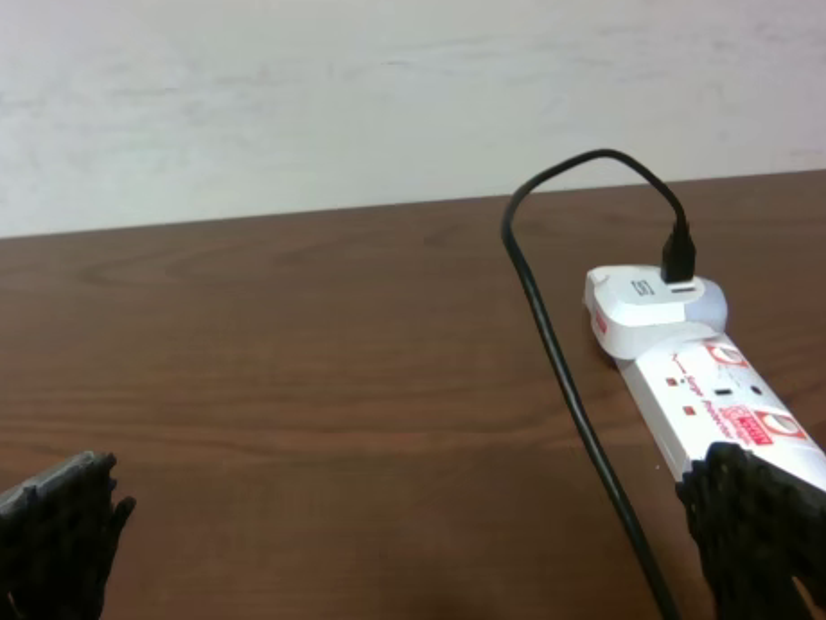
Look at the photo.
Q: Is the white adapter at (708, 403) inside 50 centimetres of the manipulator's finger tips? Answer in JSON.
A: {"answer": true}
